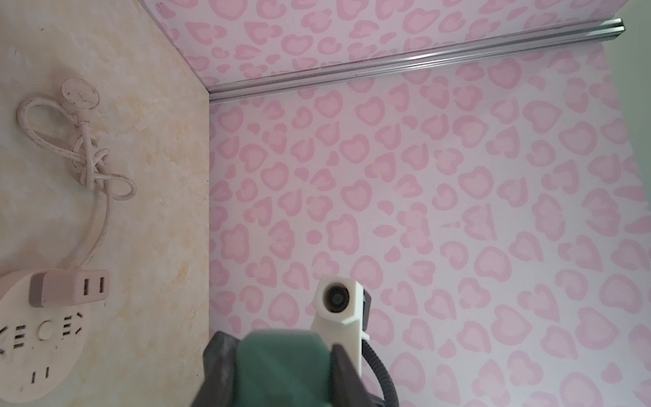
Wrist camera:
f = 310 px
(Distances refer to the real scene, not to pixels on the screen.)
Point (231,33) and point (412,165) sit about 0.494 m from each other.
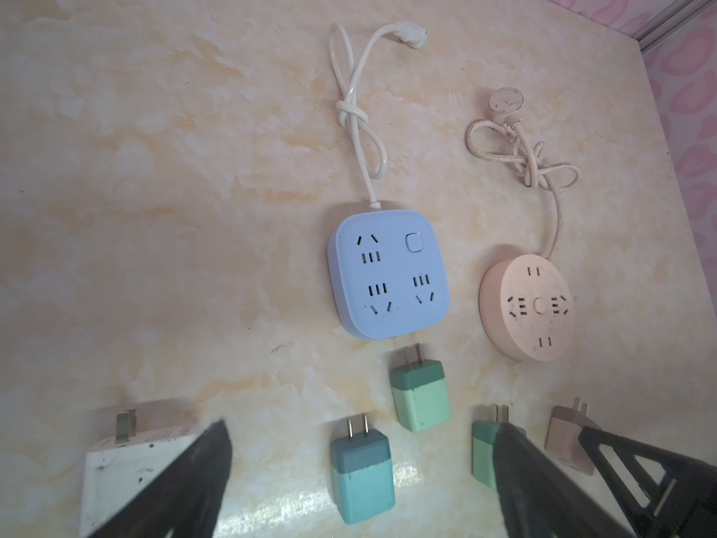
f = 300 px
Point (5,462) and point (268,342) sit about 0.154 m from each other.
